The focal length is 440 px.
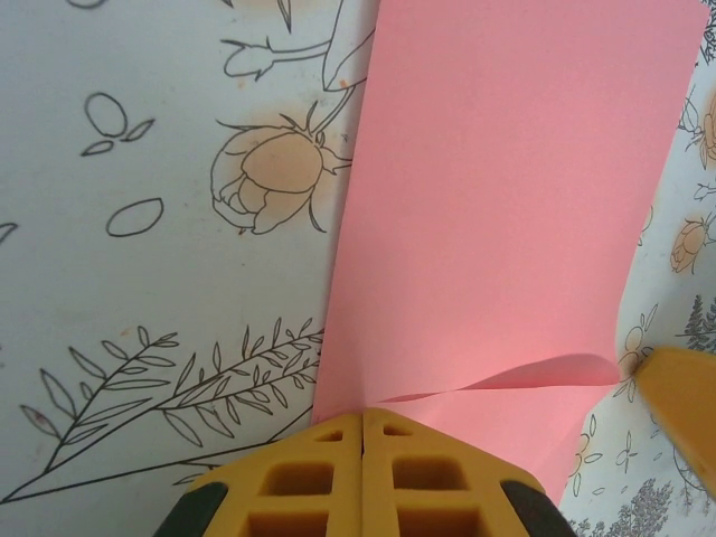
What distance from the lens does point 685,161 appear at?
0.419 feet

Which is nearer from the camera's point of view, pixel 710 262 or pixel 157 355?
pixel 157 355

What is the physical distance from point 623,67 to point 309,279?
0.091 metres

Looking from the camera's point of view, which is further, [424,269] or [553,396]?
[553,396]

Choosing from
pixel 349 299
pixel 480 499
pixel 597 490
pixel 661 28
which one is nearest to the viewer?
pixel 480 499

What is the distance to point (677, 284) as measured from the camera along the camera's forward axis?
0.478 ft

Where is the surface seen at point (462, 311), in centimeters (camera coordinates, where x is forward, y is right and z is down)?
(9.9, 2.5, 1.0)

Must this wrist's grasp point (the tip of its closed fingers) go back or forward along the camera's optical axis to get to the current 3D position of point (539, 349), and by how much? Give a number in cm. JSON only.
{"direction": "forward", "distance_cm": 2.4}

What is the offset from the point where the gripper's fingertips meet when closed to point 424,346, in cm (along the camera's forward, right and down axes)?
(0.3, 1.4, -1.8)

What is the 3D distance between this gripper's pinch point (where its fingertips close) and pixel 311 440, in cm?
1.9

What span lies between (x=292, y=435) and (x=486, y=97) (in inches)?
2.93

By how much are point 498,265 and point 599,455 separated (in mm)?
98

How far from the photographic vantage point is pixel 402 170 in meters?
0.082

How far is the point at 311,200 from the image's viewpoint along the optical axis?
7.5 cm

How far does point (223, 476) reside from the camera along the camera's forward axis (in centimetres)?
6.6

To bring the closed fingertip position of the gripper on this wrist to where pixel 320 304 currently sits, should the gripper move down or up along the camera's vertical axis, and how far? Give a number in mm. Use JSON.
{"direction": "up", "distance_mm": 28}

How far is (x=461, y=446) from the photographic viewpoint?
74mm

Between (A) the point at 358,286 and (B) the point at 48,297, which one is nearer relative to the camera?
(B) the point at 48,297

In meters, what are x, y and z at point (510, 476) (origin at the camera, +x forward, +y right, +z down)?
(0.064, 0.023, 0.030)

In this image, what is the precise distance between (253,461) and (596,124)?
0.105 meters

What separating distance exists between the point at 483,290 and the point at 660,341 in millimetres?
94

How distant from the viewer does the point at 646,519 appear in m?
0.188

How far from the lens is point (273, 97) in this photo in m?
0.068

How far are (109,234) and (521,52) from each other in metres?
0.083

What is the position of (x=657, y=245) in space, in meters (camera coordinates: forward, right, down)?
(0.133, 0.093, -0.007)

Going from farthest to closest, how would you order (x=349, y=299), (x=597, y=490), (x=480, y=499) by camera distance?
1. (x=597, y=490)
2. (x=349, y=299)
3. (x=480, y=499)

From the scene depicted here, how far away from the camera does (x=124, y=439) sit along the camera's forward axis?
2.79 inches
